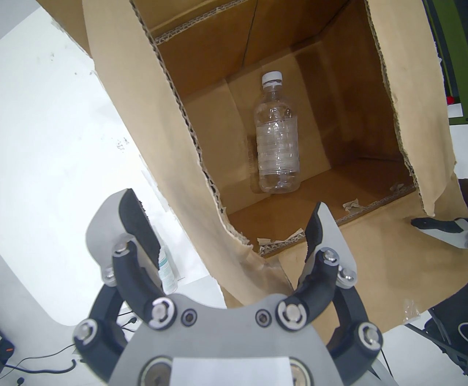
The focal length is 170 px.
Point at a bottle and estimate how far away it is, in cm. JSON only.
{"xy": [275, 118], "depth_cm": 25.8}
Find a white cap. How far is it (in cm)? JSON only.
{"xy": [273, 78], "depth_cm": 24.5}
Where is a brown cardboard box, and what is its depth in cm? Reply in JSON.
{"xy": [359, 66], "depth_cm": 21.6}
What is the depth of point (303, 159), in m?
0.32
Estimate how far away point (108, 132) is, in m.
0.30
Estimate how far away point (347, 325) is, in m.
0.07
